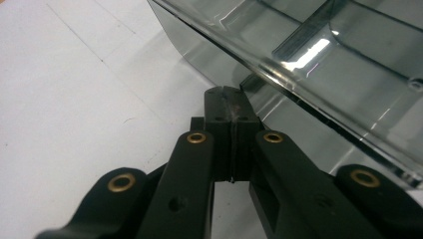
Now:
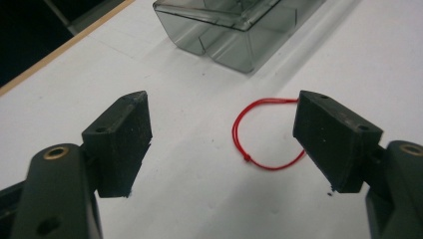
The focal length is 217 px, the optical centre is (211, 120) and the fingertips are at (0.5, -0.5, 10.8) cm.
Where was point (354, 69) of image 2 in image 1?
out of view
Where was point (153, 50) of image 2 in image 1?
[140, 53]
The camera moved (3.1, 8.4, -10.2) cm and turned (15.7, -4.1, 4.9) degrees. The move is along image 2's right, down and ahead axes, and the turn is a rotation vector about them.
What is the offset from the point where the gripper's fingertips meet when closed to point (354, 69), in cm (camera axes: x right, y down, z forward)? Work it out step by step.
In image 1: out of view, so can't triangulate
Depth ~ 15.7 cm
Right of the camera = (x - centre x) * depth / focal length = (354 - 211) * 15.7 / 217 = 10.3 cm
Down from the camera = (y - centre y) * depth / focal length = (69 - 120) * 15.7 / 217 = -3.7 cm
From the fingertips = (right, down, depth) - fingertips = (10.3, -3.7, 15.7) - (0.5, -0.5, 10.8) = (9.8, -3.2, 4.9) cm
Between the fingers? no
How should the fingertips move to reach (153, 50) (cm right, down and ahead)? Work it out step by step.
In image 1: (140, 53)
Lens distortion: small
With the camera's turn undone = (140, 53) rotated by (-15.7, 4.1, -4.9) degrees = (157, 120)
Shift in y = 120 - 50 = 70 px
Pixels from centre = 120 - 120 = 0 px
Depth = (focal length * move down - pixels from centre * move ahead) / shift = (217 * 8.4 - 0 * (-10.2)) / 70 = (1822.8 - 0) / 70 = 1822.8 / 70 = 26.0 cm
Right of the camera ~ -7.1 cm
Down from the camera ~ -8.4 cm
From the fingertips = (right, down, depth) - fingertips = (-7.1, -8.4, 26.0) - (0.5, -0.5, 10.8) = (-7.6, -7.9, 15.2) cm
Between the fingers? no
